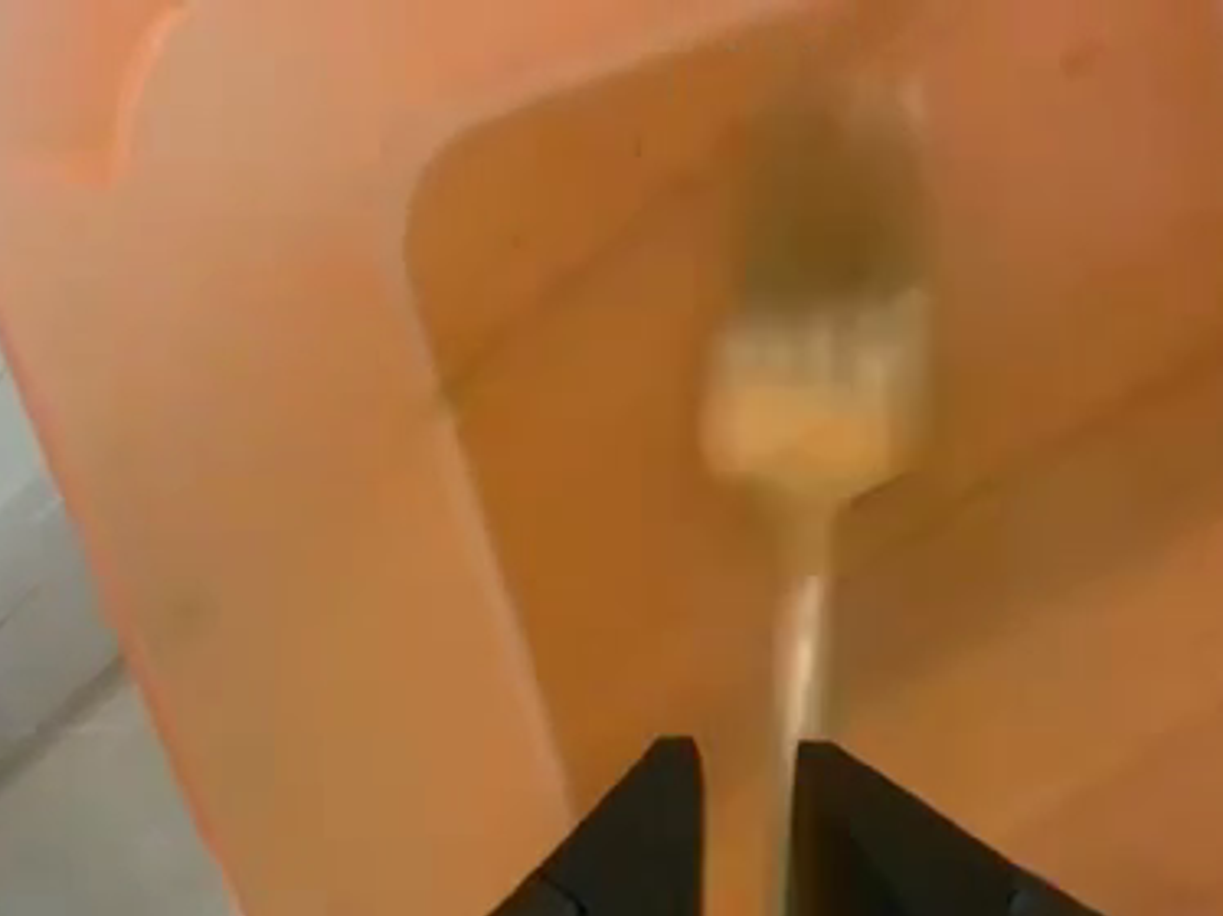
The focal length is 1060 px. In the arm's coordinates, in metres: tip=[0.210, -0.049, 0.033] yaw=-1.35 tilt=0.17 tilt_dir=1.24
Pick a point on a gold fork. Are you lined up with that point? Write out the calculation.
Gold fork: at (812, 492)
Where the gripper would land: (767, 652)
Gap right in the picture ~ 0.005 m
Gap up in the picture ~ 0.023 m
Picture right, in the arm's axes = (cos(yaw), sin(yaw)) = (cos(-1.35), sin(-1.35)) = (0.219, -0.976)
Picture up, in the arm's axes = (-sin(yaw), cos(yaw)) = (0.976, 0.219)
Move = gap right * picture right + gap up * picture up = 0.005 * (0.219, -0.976) + 0.023 * (0.976, 0.219) = (0.024, 0.000) m
Goal = tip + move = (0.210, -0.049) + (0.024, 0.000) = (0.234, -0.049) m
Length of the move = sqrt(0.024**2 + 0.000**2) = 0.024 m
Lined up (within 0.02 m)? 0.024 >= 0.02, so no
